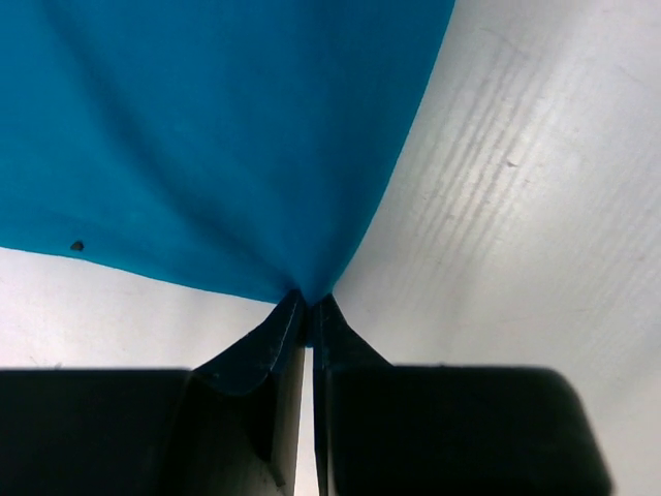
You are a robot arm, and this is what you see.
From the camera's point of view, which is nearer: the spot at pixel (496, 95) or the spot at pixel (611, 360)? the spot at pixel (496, 95)
